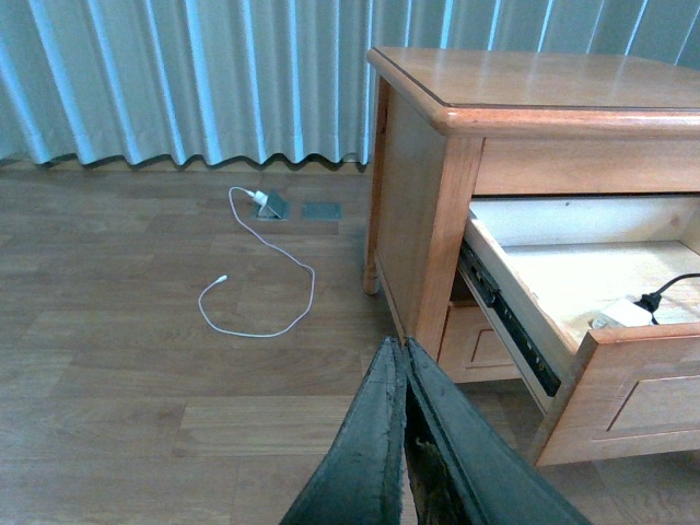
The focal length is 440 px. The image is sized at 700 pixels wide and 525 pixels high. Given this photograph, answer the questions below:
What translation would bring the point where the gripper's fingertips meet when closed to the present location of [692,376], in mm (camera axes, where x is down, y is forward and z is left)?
(57, 211, -239)

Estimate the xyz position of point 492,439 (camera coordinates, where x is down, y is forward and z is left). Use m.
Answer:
(0.027, 0.068, -0.023)

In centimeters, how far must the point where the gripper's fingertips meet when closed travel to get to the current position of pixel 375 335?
80.9

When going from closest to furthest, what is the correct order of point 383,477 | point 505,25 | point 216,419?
point 383,477 < point 216,419 < point 505,25

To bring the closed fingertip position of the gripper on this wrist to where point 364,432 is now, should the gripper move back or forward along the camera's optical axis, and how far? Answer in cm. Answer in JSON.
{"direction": "back", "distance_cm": 3.1}

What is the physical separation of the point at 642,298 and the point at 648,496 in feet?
1.120

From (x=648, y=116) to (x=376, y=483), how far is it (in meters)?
0.500

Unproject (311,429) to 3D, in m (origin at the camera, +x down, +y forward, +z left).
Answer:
(0.261, 0.708, 0.062)

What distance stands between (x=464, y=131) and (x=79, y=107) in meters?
1.561

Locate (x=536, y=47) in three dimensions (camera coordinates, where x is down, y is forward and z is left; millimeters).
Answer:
(-688, 1347, -582)

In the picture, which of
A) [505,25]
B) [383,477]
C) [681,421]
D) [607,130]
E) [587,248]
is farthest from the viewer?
[505,25]

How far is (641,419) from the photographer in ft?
1.109

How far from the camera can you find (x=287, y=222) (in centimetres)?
131.0

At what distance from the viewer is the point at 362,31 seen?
1.434 meters

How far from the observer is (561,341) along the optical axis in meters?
0.328

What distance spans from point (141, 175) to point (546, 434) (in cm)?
162.7

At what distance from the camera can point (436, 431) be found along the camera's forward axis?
7.0cm

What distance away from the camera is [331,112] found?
1567 mm

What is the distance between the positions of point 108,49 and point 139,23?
0.132m

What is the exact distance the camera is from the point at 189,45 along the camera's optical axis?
4.517 feet

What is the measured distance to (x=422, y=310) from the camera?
545 mm

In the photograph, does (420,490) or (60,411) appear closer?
(420,490)

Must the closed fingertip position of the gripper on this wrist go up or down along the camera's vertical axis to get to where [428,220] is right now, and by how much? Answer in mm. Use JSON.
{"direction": "up", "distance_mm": 76}

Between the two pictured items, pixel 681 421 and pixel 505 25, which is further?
pixel 505 25

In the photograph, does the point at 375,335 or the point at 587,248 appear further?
the point at 375,335

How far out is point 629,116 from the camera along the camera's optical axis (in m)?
0.424

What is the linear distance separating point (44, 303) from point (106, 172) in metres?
0.815
